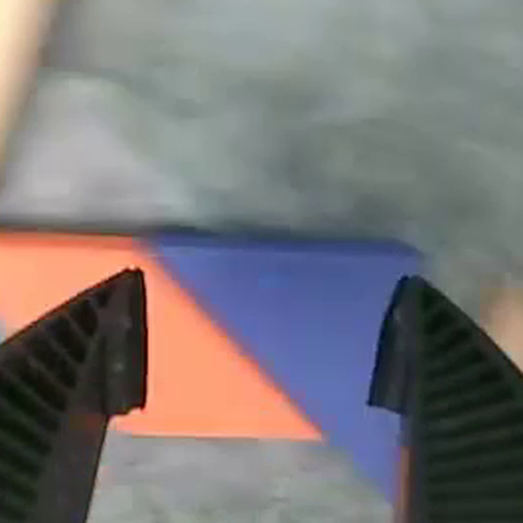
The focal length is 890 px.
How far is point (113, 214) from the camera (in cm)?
15.4
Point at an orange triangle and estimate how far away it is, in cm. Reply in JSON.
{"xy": [206, 389], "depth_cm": 16.2}
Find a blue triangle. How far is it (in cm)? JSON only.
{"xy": [302, 304], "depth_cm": 15.5}
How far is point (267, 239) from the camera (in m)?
0.156
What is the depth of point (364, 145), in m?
0.151
